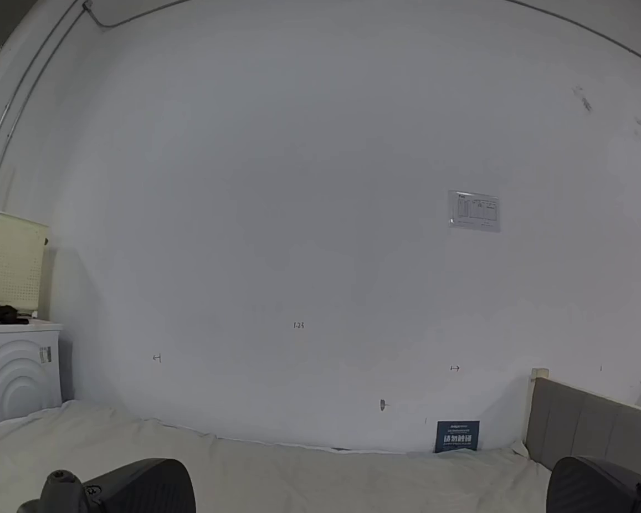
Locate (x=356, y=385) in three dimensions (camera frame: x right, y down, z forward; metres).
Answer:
(0.127, 0.480, 1.105)

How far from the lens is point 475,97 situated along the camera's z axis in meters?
1.288

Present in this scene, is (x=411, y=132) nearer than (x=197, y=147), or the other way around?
(x=411, y=132)

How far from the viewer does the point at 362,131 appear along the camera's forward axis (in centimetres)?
131.5

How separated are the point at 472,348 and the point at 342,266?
23.62 inches

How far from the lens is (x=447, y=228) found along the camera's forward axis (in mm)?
1181

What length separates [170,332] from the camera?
1255mm

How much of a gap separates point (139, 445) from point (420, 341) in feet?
3.608

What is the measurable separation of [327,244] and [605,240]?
130.1 centimetres

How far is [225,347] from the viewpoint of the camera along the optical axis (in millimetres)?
1204

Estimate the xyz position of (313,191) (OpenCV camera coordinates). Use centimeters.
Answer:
(-3.1, -26.4, 128.4)

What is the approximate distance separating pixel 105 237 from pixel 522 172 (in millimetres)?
2021

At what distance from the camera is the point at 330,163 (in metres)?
1.302

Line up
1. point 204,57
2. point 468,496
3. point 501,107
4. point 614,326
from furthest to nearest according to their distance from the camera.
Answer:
point 204,57 > point 501,107 > point 614,326 > point 468,496

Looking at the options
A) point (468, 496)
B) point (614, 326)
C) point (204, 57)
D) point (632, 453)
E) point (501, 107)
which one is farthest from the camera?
point (204, 57)

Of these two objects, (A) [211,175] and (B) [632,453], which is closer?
(B) [632,453]

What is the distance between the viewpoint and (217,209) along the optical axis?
133.2 cm

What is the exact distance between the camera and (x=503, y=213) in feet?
3.811

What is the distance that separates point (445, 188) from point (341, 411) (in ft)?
3.243

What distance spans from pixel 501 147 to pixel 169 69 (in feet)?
6.093

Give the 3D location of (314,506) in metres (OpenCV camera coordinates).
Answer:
(-0.040, 0.619, 0.625)

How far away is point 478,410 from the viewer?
1.013 m

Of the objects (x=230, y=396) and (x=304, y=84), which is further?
(x=304, y=84)
